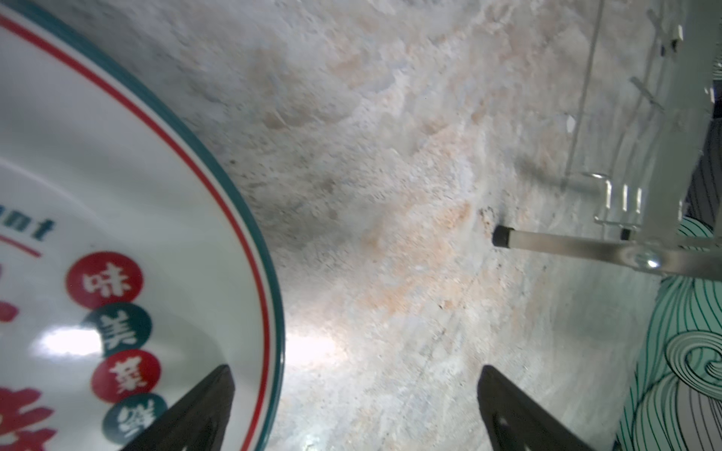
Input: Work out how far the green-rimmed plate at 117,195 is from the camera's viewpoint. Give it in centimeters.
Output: ~7.9 cm
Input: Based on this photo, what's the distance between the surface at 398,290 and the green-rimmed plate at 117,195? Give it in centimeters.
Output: ~13.3 cm
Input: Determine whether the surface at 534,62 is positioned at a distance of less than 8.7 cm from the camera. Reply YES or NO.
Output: NO
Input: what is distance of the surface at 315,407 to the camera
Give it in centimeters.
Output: ~13.7 cm
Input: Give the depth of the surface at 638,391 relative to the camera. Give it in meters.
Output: ~0.563 m
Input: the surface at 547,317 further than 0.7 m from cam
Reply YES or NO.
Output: NO
